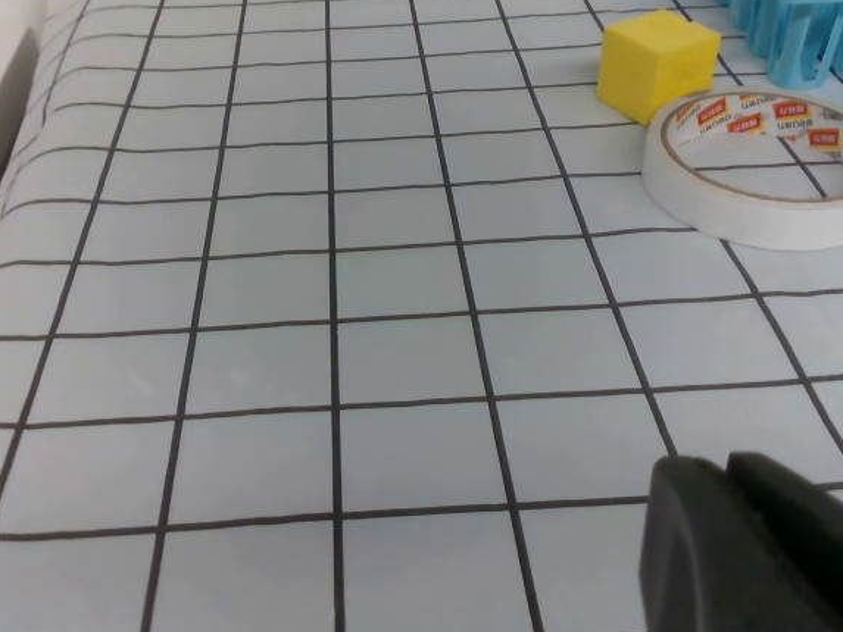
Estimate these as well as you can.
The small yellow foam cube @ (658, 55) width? Maybe 5 cm.
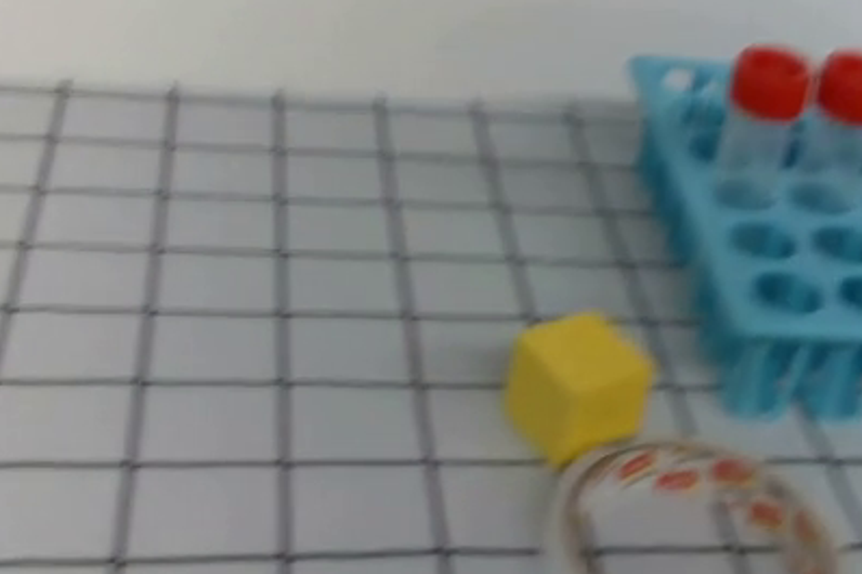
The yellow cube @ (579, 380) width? Maybe 6 cm.
